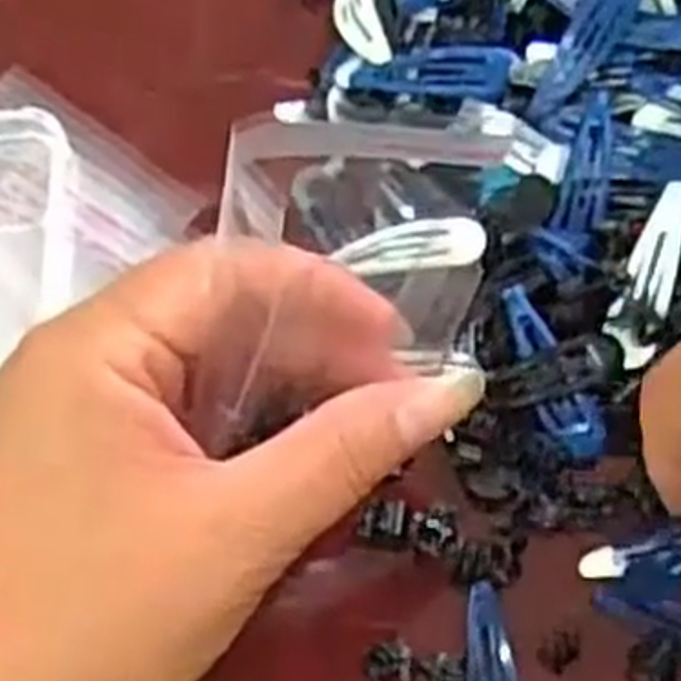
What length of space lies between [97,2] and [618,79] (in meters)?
0.165

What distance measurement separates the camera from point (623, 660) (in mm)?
321

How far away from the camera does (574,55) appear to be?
35.4cm

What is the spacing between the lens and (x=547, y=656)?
0.324 meters

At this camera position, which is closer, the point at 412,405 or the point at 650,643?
the point at 412,405

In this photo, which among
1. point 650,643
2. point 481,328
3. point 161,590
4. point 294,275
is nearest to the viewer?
point 161,590

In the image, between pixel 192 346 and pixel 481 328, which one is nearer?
pixel 192 346

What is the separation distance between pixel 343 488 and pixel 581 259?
4.46 inches

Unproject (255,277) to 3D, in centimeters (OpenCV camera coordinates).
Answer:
(-1.8, -1.3, 28.0)

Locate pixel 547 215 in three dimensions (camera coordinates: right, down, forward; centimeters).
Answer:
(5.4, -3.2, 35.1)

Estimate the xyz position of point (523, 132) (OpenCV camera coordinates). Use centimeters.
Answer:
(4.8, -5.4, 35.3)

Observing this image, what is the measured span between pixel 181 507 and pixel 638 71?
7.08 inches

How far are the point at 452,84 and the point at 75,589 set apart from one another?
0.182 m

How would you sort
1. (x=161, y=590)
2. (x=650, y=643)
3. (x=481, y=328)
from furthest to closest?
(x=481, y=328) > (x=650, y=643) > (x=161, y=590)

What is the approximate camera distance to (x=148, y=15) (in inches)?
16.42

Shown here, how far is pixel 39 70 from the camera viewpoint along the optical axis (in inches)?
16.06

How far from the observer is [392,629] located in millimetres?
375

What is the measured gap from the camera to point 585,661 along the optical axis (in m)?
0.323

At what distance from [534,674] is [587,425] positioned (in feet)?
0.210

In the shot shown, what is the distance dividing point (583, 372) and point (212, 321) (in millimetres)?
109

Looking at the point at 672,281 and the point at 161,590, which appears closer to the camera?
the point at 161,590

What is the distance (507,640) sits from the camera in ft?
1.067

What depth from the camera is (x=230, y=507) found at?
0.844ft
